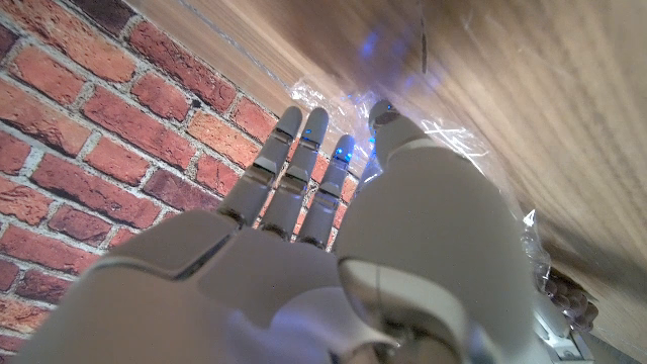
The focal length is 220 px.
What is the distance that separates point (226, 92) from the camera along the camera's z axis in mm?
467

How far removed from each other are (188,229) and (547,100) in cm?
13.0

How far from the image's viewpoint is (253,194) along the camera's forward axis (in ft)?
0.35

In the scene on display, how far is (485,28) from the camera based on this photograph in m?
0.07

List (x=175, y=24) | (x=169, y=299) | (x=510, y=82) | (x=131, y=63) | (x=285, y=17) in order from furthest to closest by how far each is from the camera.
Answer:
(x=131, y=63)
(x=175, y=24)
(x=285, y=17)
(x=510, y=82)
(x=169, y=299)

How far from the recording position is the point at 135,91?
414mm

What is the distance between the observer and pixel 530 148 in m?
0.11

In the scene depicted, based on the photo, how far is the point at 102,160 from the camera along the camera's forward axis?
0.42 metres

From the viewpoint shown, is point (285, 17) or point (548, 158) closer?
point (548, 158)

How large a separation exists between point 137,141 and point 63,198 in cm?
15.9

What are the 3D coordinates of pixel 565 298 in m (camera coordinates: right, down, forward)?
(0.275, 0.117, 0.260)

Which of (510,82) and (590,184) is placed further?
(590,184)

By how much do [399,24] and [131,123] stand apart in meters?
0.52

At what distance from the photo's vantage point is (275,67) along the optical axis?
22.5cm

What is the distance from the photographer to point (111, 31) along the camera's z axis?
1.281 ft

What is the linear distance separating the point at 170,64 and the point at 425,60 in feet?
1.64

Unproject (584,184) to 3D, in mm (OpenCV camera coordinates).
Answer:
(124, -2, 109)

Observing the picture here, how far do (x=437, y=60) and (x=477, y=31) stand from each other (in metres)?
0.02

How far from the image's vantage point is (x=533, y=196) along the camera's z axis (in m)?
0.15

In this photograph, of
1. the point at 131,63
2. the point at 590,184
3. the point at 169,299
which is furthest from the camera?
the point at 131,63

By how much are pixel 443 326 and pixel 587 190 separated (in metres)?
0.13

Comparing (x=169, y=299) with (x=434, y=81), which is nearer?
(x=169, y=299)

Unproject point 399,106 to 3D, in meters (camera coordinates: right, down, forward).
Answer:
(0.047, -0.050, 0.147)
